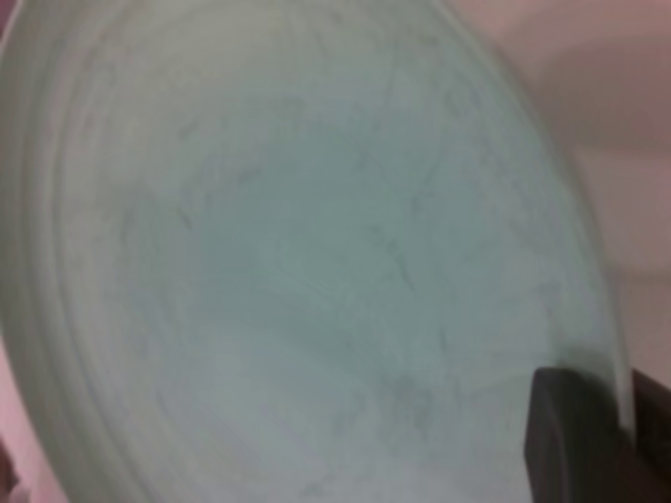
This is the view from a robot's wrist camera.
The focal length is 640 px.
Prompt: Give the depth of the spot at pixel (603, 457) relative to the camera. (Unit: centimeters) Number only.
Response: 9.2

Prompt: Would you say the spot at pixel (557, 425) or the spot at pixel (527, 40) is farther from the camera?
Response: spot at pixel (527, 40)

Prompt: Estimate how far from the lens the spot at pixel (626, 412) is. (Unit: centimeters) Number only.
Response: 11.6

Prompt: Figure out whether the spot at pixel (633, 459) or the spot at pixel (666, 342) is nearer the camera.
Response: spot at pixel (633, 459)

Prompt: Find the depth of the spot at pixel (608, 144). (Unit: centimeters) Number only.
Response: 16.9

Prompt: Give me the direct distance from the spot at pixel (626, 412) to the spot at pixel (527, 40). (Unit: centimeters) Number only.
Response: 11.4

